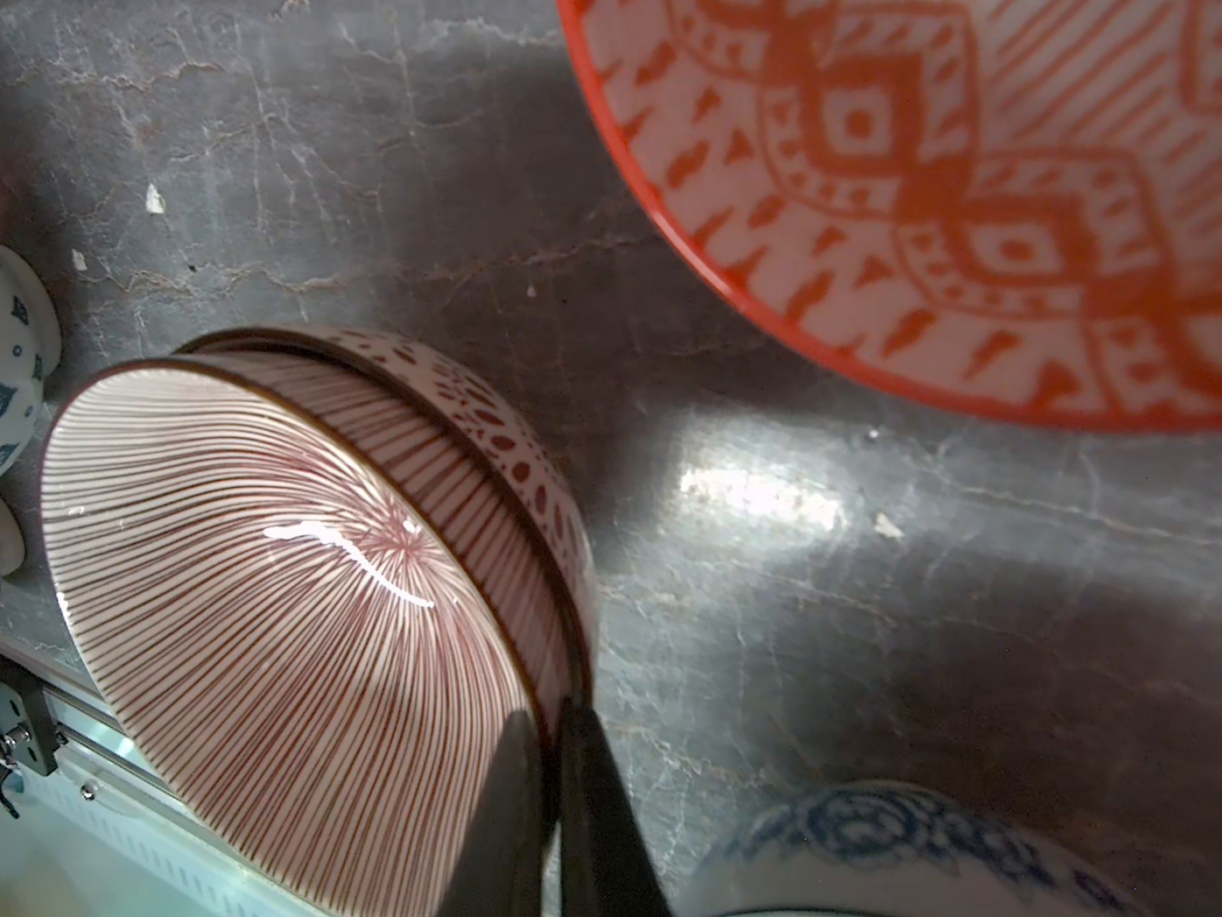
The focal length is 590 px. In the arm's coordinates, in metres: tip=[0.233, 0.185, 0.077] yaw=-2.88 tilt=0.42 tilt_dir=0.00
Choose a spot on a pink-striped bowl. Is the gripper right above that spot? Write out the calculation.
Pink-striped bowl: pixel (324, 603)
Spot straight below the gripper: (652, 528)
Offset right in the image ≈ -0.075 m
Offset up in the image ≈ -0.017 m
Image right, in the arm's axes = (cos(yaw), sin(yaw)) = (cos(-2.88), sin(-2.88)) = (-0.966, -0.259)
Image up, in the arm's axes = (-sin(yaw), cos(yaw)) = (0.259, -0.966)
Move = offset right × image right + offset up × image up = -0.075 × (-0.966, -0.259) + (-0.017) × (0.259, -0.966) = (0.068, 0.036) m
Target = tip + move = (0.233, 0.185) + (0.068, 0.036) = (0.301, 0.221) m
Length of the move = √(0.068² + 0.036²) = 0.077 m
Lined up (within 0.02 m)? 0.077 ≥ 0.02, so no
